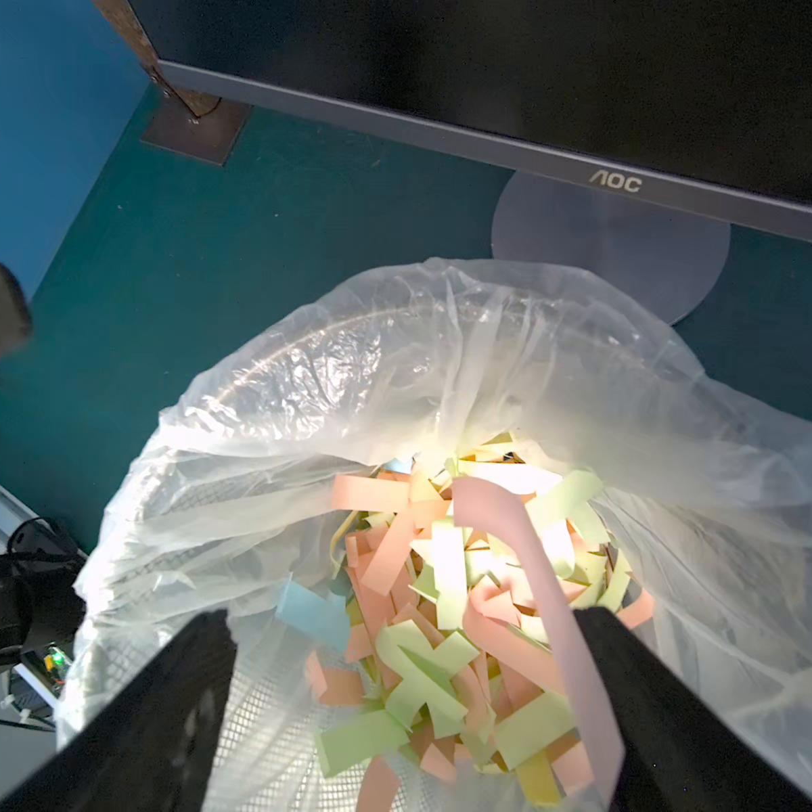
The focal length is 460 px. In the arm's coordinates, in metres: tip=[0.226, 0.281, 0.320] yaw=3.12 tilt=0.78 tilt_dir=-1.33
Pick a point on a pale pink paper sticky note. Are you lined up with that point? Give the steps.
Pale pink paper sticky note: pixel (357, 492)
Where the gripper would land if lowered straight down: (479, 568)
Offset right in the picture ≈ -0.074 m
Offset up in the picture ≈ 0.042 m
Picture right, in the arm's axes = (cos(yaw), sin(yaw)) = (cos(3.12), sin(3.12)) = (-1.000, 0.022)
Picture up, in the arm's axes = (-sin(yaw), cos(yaw)) = (-0.022, -1.000)
Move = offset right × picture right + offset up × picture up = -0.074 × (-1.000, 0.022) + 0.042 × (-0.022, -1.000) = (0.073, -0.044) m
New position = tip + move = (0.226, 0.281) + (0.073, -0.044) = (0.299, 0.237) m
Distance to move = √(0.073² + (-0.044)²) = 0.085 m
Lined up (within 0.02 m)? 0.085 ≥ 0.02, so no
